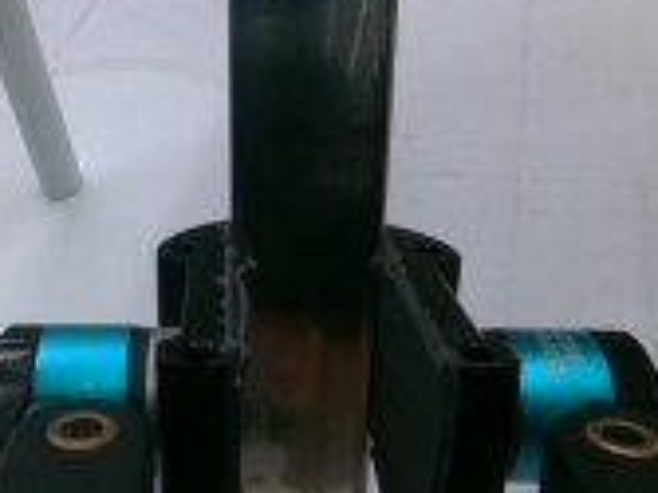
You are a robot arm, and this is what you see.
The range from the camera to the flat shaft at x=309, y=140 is 9.0 centimetres.
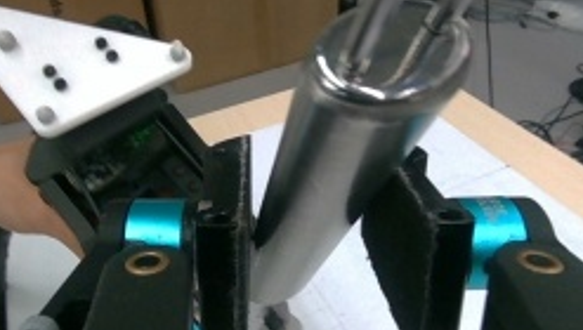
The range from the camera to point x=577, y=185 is 54.9 centimetres.
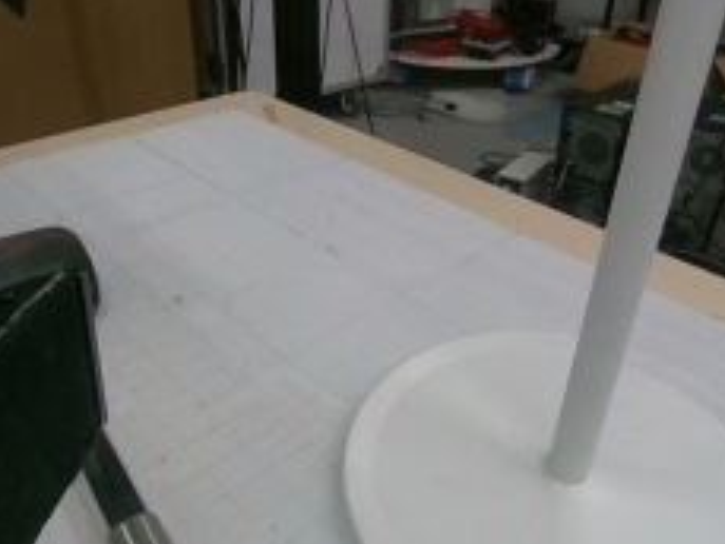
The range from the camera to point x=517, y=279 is 47.8 centimetres.
